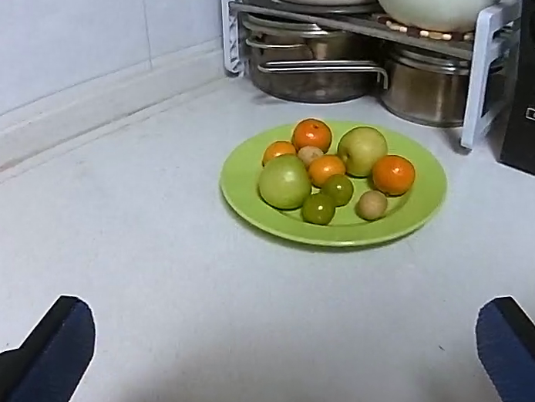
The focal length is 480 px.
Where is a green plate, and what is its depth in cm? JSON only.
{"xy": [421, 201], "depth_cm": 42.5}
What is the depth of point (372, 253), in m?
0.389
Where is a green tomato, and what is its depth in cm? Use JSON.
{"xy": [318, 208], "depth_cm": 40.9}
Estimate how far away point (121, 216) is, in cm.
43.7
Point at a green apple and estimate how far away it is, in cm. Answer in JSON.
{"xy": [284, 184], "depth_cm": 41.5}
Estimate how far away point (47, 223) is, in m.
0.426
